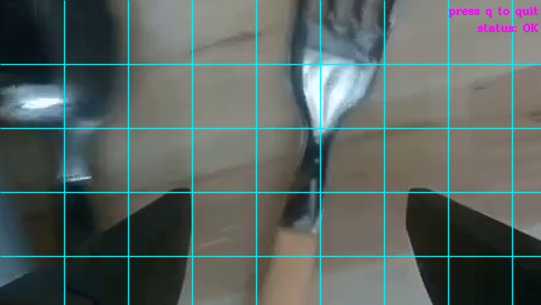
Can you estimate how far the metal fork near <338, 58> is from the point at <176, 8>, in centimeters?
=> 4.2 cm.
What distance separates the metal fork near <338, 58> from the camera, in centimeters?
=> 11.1 cm.
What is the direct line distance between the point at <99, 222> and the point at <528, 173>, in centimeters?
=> 12.2 cm.
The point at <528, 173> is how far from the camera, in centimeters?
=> 13.1 cm.
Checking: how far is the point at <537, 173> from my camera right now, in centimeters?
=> 13.1 cm.
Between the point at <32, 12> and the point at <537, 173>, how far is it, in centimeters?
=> 14.0 cm.
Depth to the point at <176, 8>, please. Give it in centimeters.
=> 10.7 cm.
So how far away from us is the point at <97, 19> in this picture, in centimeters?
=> 9.8 cm.
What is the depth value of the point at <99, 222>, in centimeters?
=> 11.7 cm.
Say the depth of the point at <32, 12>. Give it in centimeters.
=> 9.4 cm.
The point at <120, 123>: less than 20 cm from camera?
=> Yes.
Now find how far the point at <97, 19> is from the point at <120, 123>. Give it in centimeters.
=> 2.8 cm.
